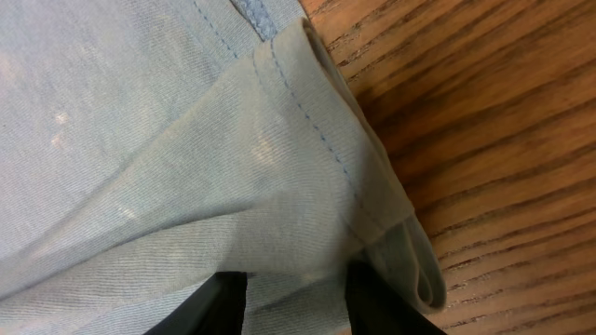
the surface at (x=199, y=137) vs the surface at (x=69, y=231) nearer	The surface at (x=199, y=137)
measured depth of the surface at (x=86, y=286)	11.4 cm
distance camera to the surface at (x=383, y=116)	8.5 cm
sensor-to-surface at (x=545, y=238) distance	8.3 cm
